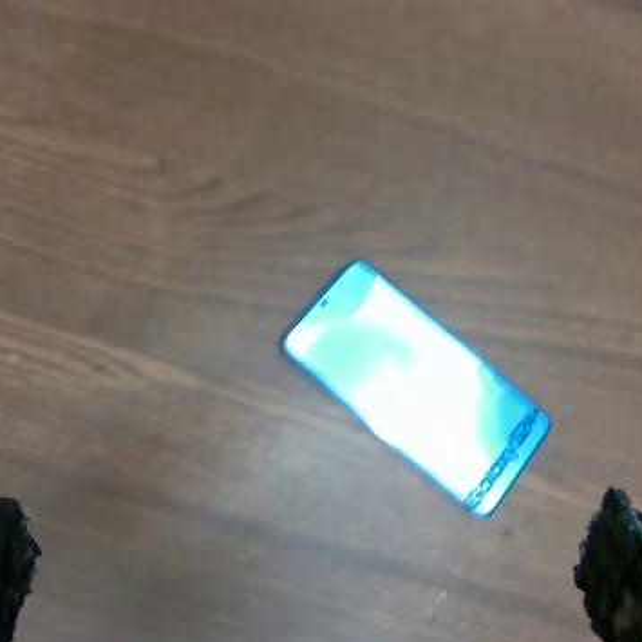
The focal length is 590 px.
Q1. Give your best guess for how wide the phone is.
[A] 50 millimetres [B] 32 millimetres [C] 78 millimetres [D] 122 millimetres
A1. C

Q2. Say the depth of the phone.
[A] 349 millimetres [B] 1047 millimetres [C] 726 millimetres [D] 503 millimetres
A2. A

Q3. How big is the phone along its longest side?
[A] 101 millimetres [B] 158 millimetres [C] 247 millimetres
A3. B

